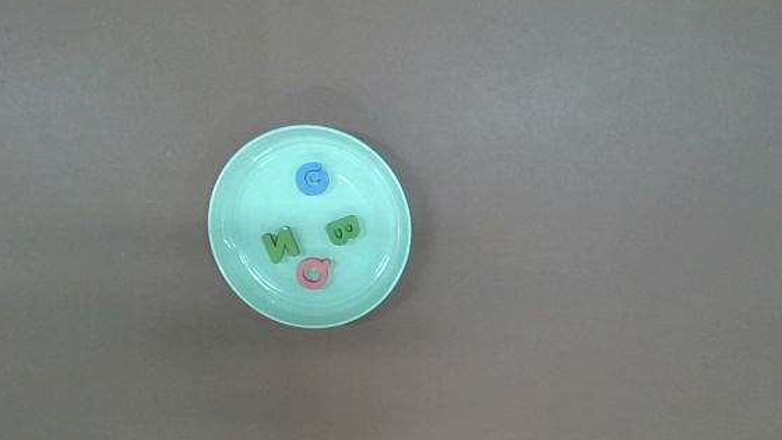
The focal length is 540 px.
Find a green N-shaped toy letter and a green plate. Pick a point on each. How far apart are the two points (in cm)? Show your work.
Green N-shaped toy letter: pixel (279, 242), depth ≈ 54.6 cm
Green plate: pixel (310, 220), depth ≈ 54.6 cm
Gap in the image plane ≈ 3.8 cm
Depth gap = 54.6 - 54.6 = 0.0 cm
Straight-line distance = sqrt(gap in the image plane^2 + depth gap^2) = sqrt(3.8^2 + 0.0^2) = 3.8 cm
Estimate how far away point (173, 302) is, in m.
0.574
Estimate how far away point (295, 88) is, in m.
0.520
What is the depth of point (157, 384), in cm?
59.9
